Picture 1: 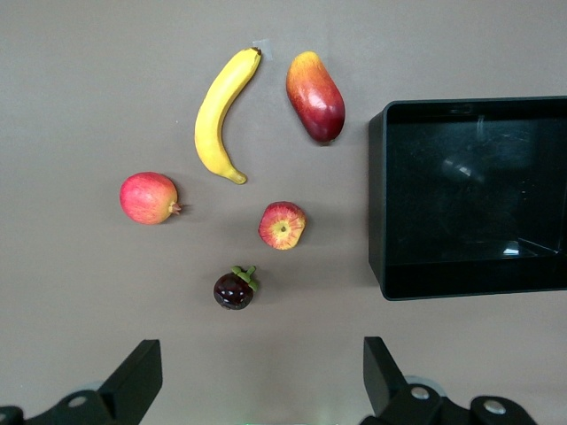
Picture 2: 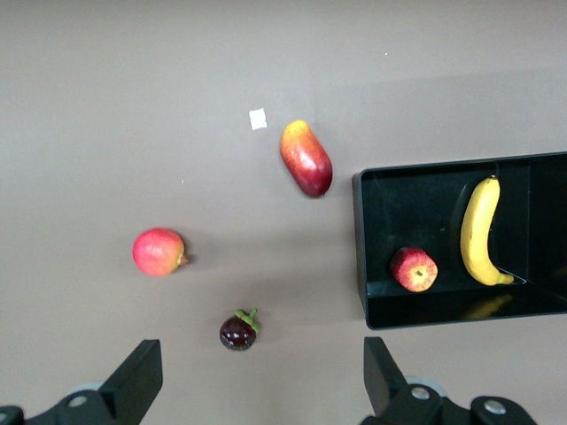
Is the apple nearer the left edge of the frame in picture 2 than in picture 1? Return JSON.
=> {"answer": "no"}
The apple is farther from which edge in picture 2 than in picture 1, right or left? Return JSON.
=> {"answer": "left"}
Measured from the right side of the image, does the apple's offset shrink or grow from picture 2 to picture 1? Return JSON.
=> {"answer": "grow"}
